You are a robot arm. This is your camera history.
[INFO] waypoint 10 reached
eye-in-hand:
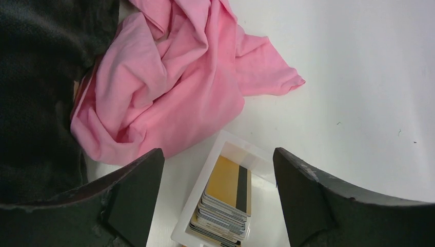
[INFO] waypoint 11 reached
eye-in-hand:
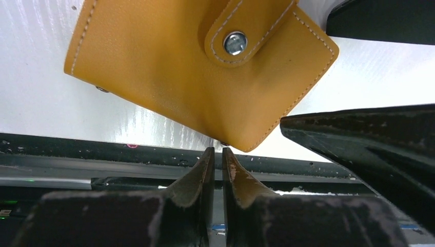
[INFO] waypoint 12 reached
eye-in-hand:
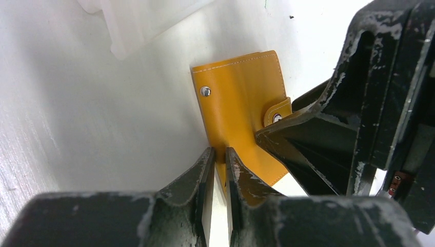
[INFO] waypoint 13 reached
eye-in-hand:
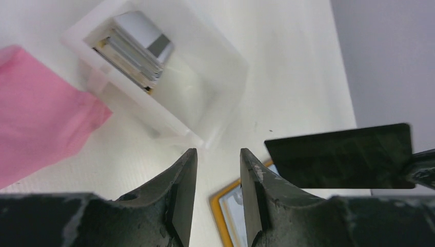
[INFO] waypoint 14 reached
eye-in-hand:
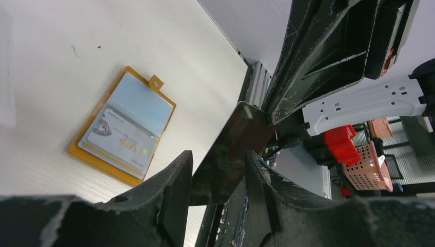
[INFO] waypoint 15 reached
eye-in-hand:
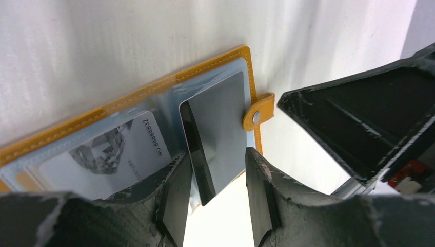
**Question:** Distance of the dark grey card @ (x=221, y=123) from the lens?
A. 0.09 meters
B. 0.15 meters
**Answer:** B.

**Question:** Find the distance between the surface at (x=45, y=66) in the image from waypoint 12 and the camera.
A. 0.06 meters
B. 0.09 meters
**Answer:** B.

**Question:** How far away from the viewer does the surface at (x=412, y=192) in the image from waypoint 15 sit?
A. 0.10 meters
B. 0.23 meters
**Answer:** A.

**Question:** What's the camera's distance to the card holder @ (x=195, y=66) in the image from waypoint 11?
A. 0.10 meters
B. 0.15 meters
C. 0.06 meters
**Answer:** A.

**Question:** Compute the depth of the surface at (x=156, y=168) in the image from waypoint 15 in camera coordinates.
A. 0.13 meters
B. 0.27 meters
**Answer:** A.

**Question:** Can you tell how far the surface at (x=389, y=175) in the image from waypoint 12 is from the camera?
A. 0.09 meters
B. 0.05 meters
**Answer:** A.

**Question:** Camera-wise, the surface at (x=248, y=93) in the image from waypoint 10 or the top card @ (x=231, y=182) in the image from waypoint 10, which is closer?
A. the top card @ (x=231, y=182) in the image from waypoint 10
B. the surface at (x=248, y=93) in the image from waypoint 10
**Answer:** A.

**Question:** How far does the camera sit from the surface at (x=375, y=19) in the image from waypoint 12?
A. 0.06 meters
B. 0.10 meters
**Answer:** A.

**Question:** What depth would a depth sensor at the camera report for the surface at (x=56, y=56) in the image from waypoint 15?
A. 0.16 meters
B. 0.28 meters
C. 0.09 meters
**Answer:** C.

